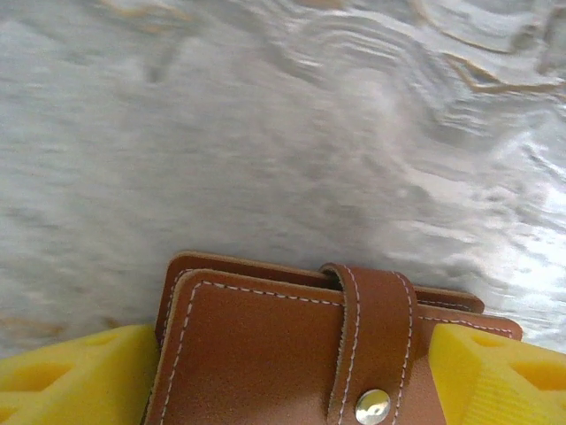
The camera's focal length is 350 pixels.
left or right the metal snap stud at <374, 405> = right
